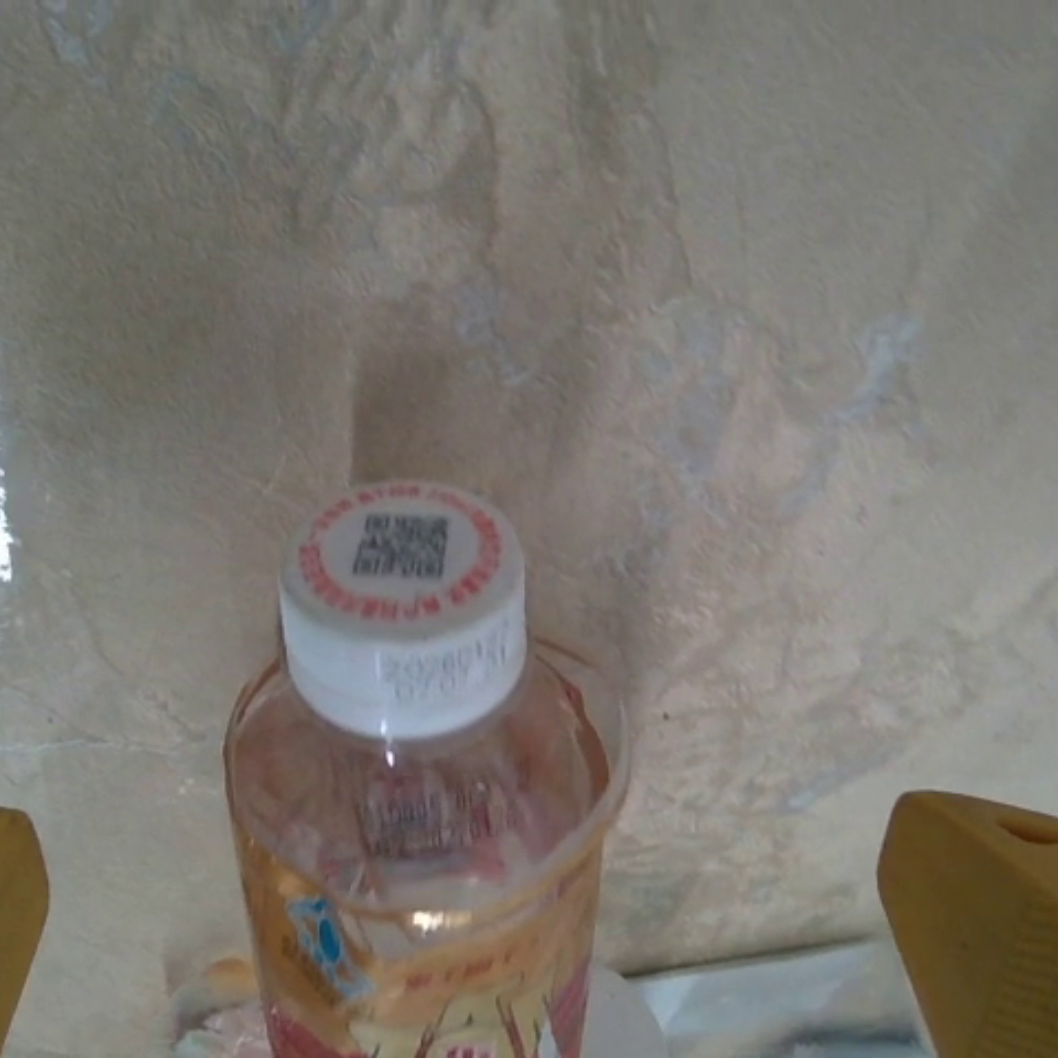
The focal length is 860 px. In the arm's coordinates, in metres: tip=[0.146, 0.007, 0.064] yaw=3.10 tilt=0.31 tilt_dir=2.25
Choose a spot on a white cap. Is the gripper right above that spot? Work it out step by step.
White cap: at (402, 605)
Going straight down, the gripper lands at: (430, 740)
Gap right in the picture ≈ -0.002 m
Gap up in the picture ≈ 0.018 m
Picture right, in the arm's axes = (cos(yaw), sin(yaw)) = (cos(3.10), sin(3.10)) = (-0.999, 0.042)
Picture up, in the arm's axes = (-sin(yaw), cos(yaw)) = (-0.042, -0.999)
Move = gap right · picture right + gap up · picture up = -0.002 · (-0.999, 0.042) + 0.018 · (-0.042, -0.999) = (0.001, -0.018) m
Target = tip + move = (0.146, 0.007) + (0.001, -0.018) = (0.147, -0.011) m
Length of the move = √(0.001² + (-0.018)²) = 0.018 m
Lined up (within 0.02 m)? 0.018 < 0.02, so yes
